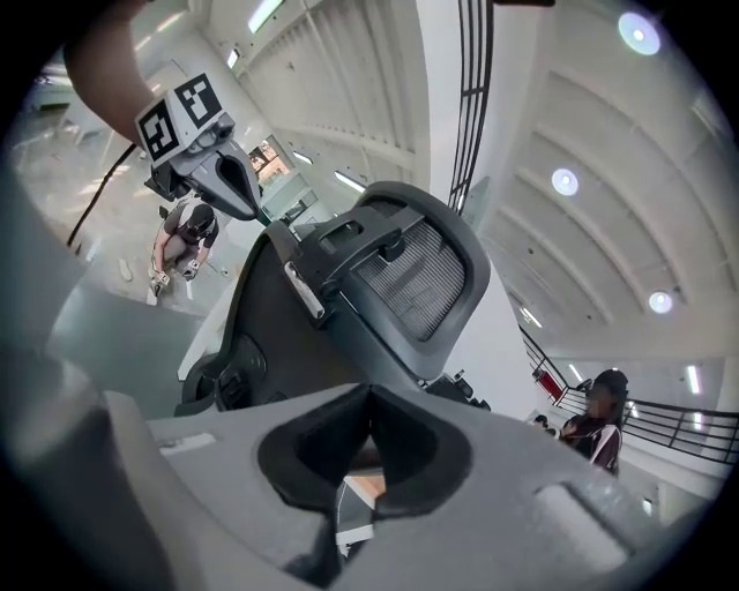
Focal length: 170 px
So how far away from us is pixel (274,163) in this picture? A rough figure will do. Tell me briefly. Pixel (274,163) sits about 436 cm away.
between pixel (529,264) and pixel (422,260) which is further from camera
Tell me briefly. Pixel (529,264) is more distant.
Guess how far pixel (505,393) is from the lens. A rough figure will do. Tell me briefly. Pixel (505,393) sits about 261 cm away.
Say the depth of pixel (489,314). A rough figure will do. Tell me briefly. It's about 308 cm away.
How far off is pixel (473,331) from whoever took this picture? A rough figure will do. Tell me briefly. Approximately 303 cm.
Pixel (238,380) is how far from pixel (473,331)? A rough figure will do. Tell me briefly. 358 cm
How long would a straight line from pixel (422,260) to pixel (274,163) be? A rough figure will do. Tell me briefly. Around 671 cm, point to point.
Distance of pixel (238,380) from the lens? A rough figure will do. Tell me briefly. Around 34 cm.
